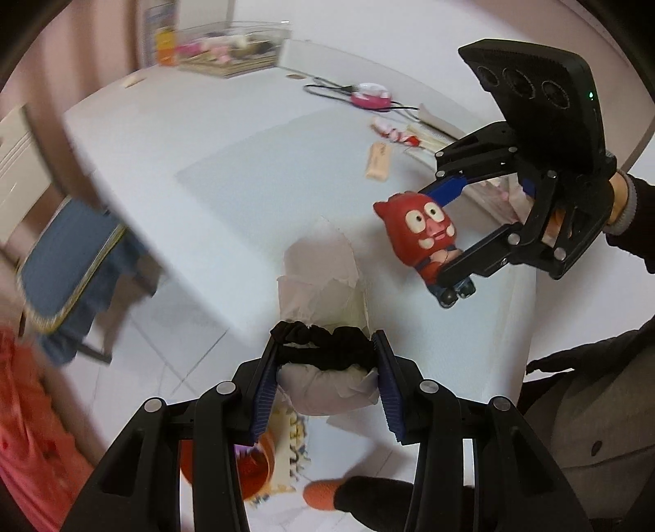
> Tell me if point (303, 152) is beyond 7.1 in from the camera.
yes
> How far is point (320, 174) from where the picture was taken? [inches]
11.8
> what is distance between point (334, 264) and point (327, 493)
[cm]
86.0
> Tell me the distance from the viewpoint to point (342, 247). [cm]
13.2
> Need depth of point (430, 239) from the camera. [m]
0.135
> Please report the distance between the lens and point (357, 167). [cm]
32.2
